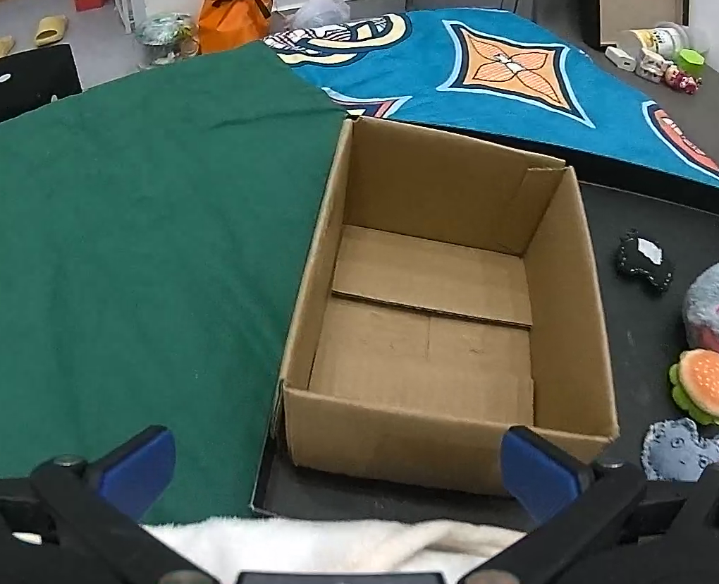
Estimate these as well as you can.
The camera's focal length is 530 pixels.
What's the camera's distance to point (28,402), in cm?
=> About 30.5 cm
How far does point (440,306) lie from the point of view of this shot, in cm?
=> About 35.8 cm
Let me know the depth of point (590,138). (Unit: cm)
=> About 52.9 cm
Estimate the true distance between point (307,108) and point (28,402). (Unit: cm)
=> About 38.0 cm
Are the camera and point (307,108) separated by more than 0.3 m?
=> Yep
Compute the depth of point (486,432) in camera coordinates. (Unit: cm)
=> About 21.1 cm
